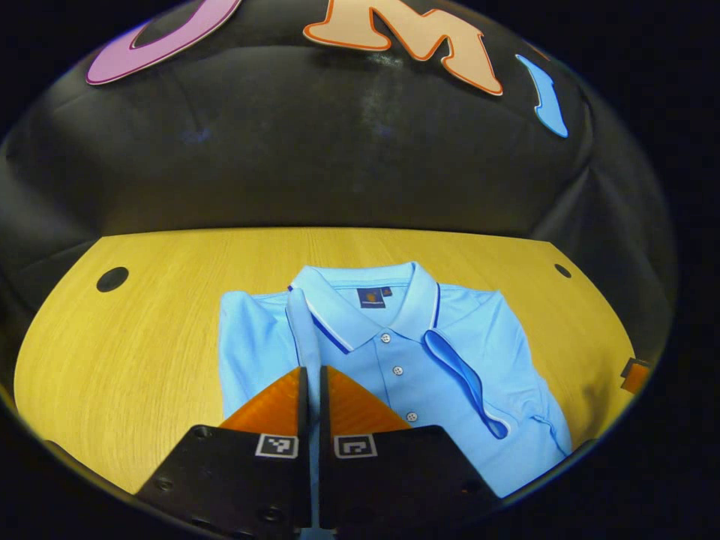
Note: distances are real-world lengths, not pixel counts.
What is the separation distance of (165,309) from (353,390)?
0.638 feet

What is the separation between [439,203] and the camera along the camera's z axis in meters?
0.360

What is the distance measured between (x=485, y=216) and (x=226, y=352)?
0.464 meters

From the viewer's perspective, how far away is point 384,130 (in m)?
0.258

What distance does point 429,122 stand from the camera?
0.259 metres

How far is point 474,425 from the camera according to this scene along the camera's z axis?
0.131m

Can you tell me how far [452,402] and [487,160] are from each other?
38.4cm

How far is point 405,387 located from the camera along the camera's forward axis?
15.8 centimetres

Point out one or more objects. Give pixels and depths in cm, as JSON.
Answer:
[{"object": "wooden table", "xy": [138, 353], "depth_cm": 12.4}, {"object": "light blue polo shirt", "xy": [438, 331], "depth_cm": 19.1}]

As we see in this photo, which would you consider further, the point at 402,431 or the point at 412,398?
the point at 412,398

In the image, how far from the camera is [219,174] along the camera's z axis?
0.240 meters

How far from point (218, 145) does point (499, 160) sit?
0.427m

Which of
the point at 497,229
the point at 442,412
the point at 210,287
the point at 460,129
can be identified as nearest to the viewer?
the point at 442,412

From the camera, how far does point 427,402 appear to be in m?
0.149

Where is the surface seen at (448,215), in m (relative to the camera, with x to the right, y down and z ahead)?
(0.153, -0.103, 0.381)

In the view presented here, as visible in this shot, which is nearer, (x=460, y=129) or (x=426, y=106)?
(x=426, y=106)

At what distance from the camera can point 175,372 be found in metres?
0.127

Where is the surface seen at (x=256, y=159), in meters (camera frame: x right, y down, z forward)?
(-0.119, -0.155, 0.244)
